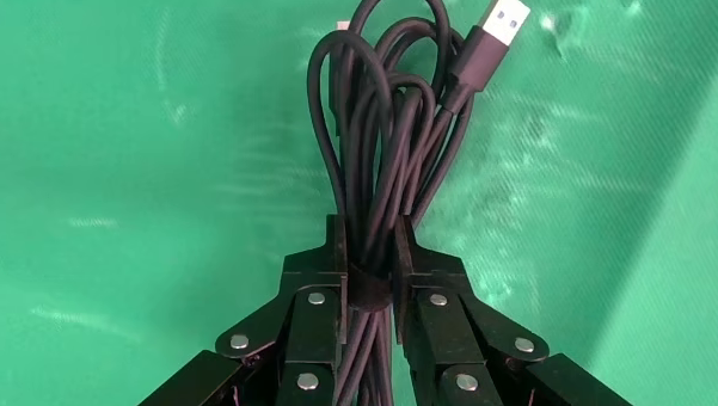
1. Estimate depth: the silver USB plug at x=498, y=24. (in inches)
6.5 in
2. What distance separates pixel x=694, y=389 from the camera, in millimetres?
188 mm
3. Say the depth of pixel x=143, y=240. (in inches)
7.5 in
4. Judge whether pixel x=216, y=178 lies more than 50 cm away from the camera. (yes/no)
No
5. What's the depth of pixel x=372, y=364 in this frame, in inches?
6.4 in
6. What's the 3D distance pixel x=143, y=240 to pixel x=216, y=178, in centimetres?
3.8 cm
